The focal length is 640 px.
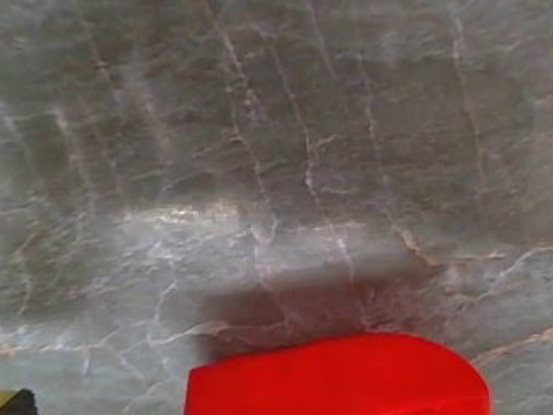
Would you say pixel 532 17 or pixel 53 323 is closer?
pixel 532 17

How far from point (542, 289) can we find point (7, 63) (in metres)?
0.098

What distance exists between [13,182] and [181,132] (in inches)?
1.09

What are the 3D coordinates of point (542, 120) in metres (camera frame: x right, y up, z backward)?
(0.044, 0.014, -0.102)

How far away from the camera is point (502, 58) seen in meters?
0.097

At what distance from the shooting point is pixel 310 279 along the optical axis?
0.114 meters

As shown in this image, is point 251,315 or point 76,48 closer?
point 76,48

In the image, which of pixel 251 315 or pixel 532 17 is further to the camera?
pixel 251 315

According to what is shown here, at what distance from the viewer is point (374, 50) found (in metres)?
0.096

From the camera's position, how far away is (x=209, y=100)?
0.323 ft

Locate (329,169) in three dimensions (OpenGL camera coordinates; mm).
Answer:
(9, 6, -105)

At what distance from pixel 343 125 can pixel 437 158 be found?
0.055ft

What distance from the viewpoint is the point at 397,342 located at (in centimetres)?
11.3

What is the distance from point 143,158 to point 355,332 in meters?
0.050

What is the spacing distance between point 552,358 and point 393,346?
0.037m

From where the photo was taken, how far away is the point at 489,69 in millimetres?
98

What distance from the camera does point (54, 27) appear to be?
9.3cm

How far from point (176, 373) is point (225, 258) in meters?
0.026

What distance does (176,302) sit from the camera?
0.115 metres

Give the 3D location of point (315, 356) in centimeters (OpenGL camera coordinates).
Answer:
(0.7, -2.6, -11.2)

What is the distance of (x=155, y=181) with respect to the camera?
0.104m
